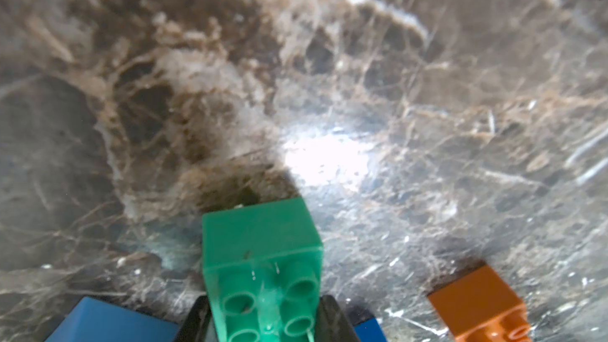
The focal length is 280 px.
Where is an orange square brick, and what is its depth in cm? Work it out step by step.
Position in the image: (480, 307)
Edge pixels: (453, 335), (518, 296)
Span in the image = sqrt((518 - 453)^2 + (335 - 296)^2) = 76 px
True span: about 3.1 cm
Distance from the camera = focal length * true span / span in the image = 280 * 3.1 / 76 = 11.4 cm
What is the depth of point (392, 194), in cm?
9.6
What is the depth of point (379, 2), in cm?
6.4
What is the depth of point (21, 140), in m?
0.064
